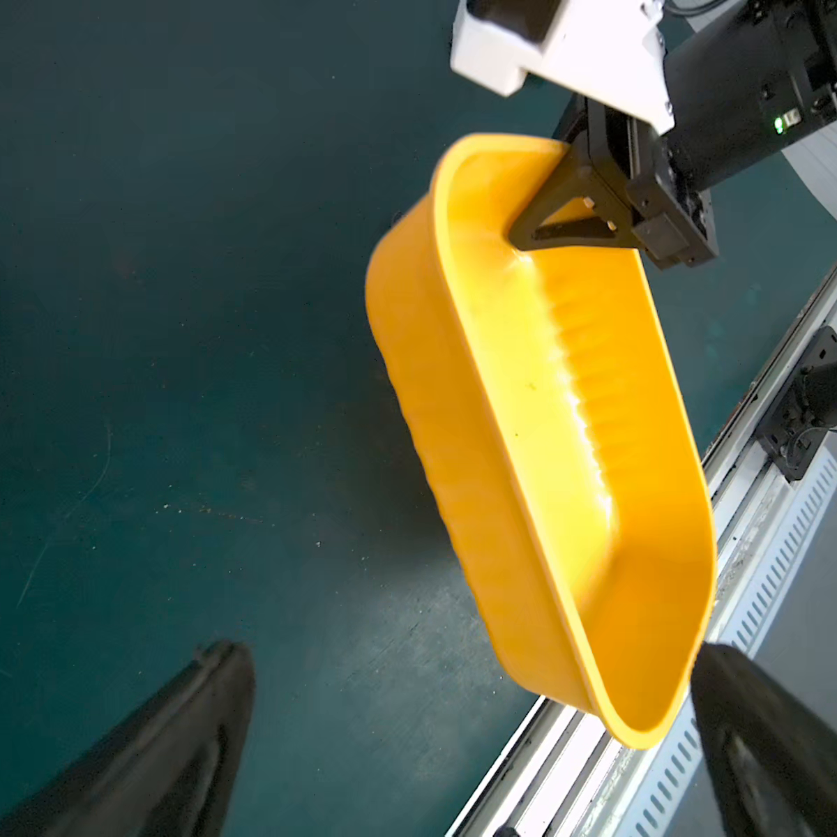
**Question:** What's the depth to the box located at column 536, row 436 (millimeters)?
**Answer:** 281 mm

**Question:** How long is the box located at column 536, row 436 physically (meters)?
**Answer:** 0.23 m

